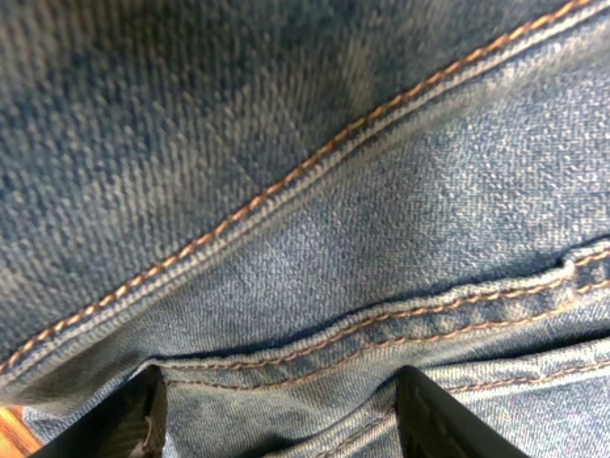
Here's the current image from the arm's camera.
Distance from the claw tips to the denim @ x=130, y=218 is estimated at 52 millimetres.
